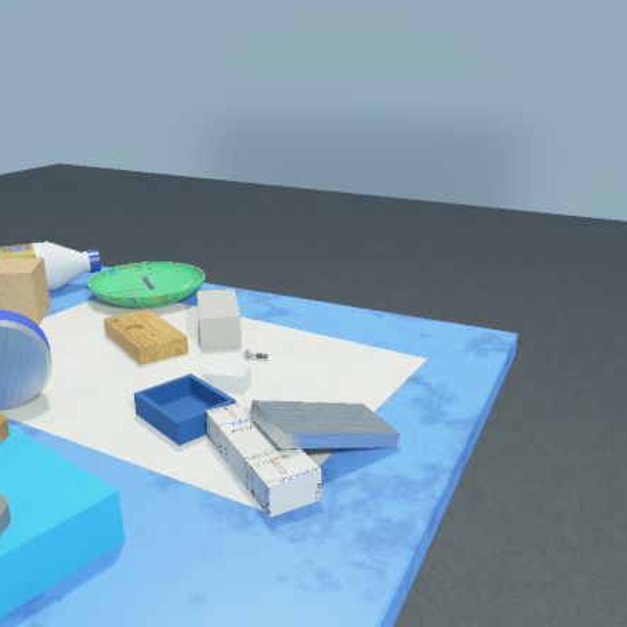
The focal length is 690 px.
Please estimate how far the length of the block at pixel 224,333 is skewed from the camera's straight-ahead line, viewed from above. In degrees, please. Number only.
10
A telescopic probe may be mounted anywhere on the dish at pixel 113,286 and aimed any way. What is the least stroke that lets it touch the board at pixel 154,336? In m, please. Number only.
0.030
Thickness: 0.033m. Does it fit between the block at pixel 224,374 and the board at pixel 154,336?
Yes.
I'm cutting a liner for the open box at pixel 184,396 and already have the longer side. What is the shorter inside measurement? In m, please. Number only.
0.048
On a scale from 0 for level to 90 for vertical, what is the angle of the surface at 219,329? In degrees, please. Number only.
90
